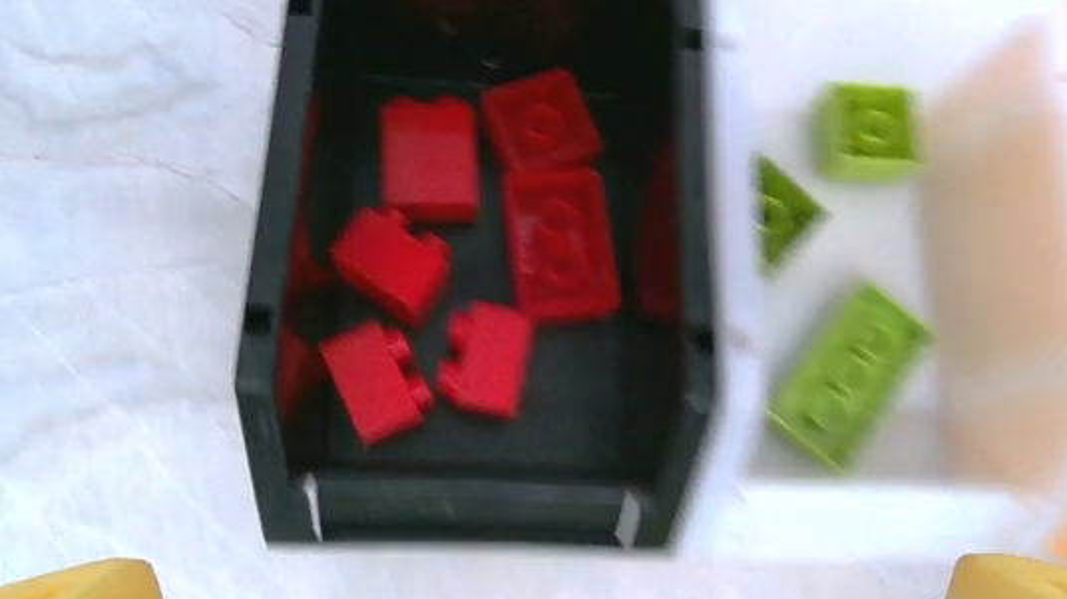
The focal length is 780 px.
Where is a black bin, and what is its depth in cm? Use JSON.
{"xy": [409, 4], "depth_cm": 24.9}
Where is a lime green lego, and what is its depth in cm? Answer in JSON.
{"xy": [833, 397], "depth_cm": 26.9}
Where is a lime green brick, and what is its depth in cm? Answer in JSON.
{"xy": [789, 211], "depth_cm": 27.8}
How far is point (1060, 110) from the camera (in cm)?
23.4
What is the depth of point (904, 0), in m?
0.242
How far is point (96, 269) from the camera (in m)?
0.266
